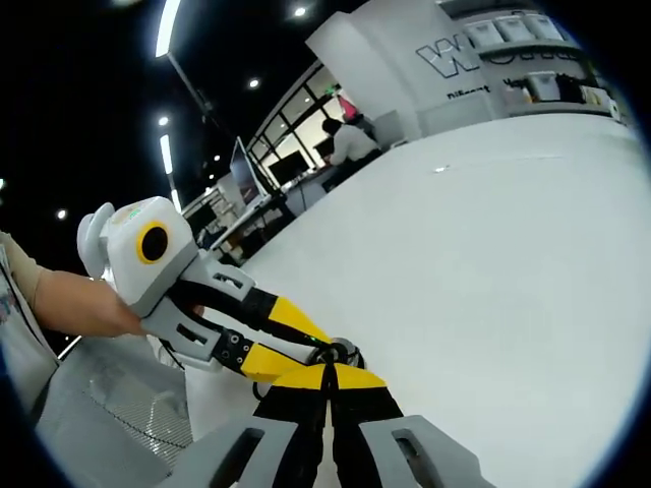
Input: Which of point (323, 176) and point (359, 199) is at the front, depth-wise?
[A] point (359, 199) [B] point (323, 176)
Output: A
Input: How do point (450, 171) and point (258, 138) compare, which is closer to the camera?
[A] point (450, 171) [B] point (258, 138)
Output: A
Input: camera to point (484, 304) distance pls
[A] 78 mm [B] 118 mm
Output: B
